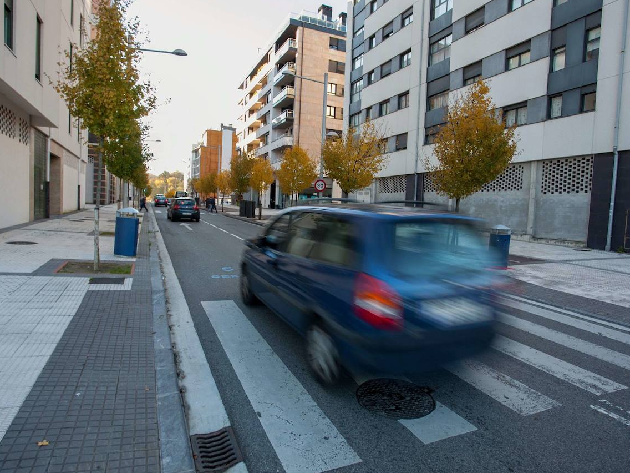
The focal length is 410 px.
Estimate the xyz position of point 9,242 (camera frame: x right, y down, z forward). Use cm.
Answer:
(-782, 16, 1054)

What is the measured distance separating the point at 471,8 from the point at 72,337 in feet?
82.2

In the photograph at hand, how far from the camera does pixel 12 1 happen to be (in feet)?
40.1

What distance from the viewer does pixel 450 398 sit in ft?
11.7

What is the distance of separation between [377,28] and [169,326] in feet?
104

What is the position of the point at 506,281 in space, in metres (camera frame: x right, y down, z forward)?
(1.81, 0.42, 3.90)

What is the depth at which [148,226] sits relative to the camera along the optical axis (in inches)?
832

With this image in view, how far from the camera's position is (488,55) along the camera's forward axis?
70.1 feet

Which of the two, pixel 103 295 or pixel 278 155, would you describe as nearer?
pixel 103 295

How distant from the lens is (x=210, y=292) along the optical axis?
7067 mm

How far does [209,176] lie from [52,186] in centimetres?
4331

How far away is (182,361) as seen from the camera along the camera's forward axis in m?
4.14

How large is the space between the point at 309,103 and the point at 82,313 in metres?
43.5

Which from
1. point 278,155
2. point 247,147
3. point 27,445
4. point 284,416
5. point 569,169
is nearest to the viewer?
point 27,445

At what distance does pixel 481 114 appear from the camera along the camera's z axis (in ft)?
48.8

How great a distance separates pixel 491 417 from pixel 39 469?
312 cm

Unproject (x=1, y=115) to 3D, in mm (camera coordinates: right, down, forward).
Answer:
(-10295, -3983, 13554)

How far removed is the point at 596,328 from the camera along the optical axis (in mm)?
5979

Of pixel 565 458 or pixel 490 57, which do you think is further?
pixel 490 57

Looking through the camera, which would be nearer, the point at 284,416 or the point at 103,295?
the point at 284,416

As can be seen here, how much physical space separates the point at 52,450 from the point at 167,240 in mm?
13506

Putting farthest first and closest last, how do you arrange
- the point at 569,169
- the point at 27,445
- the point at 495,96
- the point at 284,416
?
the point at 495,96
the point at 569,169
the point at 284,416
the point at 27,445

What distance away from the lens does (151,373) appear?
3.64 metres
